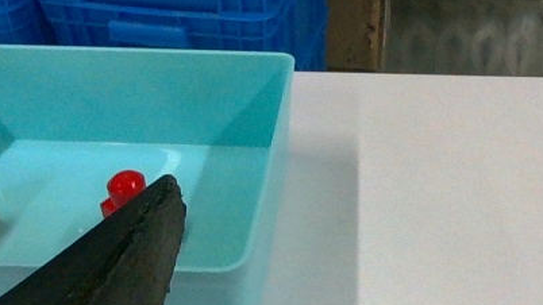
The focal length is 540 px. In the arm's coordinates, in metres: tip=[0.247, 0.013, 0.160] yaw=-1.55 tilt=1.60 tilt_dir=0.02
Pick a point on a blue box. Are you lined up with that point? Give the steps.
Blue box: pixel (235, 286)
Going straight down, the gripper lands: below the picture
Gap right in the picture ≈ -0.069 m
Gap up in the picture ≈ 0.124 m
Picture right, in the arm's axes = (cos(yaw), sin(yaw)) = (cos(-1.55), sin(-1.55)) = (0.021, -1.000)
Picture up, in the arm's axes = (-sin(yaw), cos(yaw)) = (1.000, 0.021)
Move = gap right * picture right + gap up * picture up = -0.069 * (0.021, -1.000) + 0.124 * (1.000, 0.021) = (0.123, 0.072) m
Goal = tip + move = (0.247, 0.013) + (0.123, 0.072) = (0.370, 0.085) m
Distance to move = sqrt(0.123^2 + 0.072^2) = 0.143 m
Lined up (within 0.02 m)? 0.143 >= 0.02, so no
